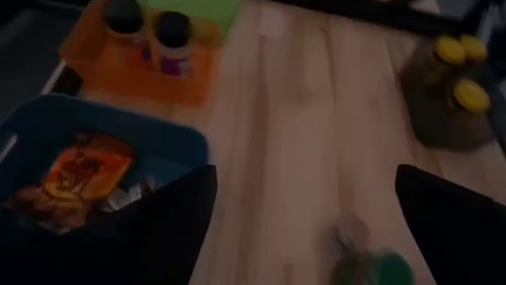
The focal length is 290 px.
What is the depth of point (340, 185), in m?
0.421
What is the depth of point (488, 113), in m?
0.456
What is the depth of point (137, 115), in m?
0.319
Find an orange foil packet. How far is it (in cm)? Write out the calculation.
Position in the image: (93, 162)
Edge pixels: (54, 162), (95, 204)
Apparent size = √((95 - 54)² + (204 - 162)²) = 59 px
Actual size ≈ 6.3 cm
Depth = focal length × actual size / apparent size = 290 × 6.3 / 59 = 31.0 cm
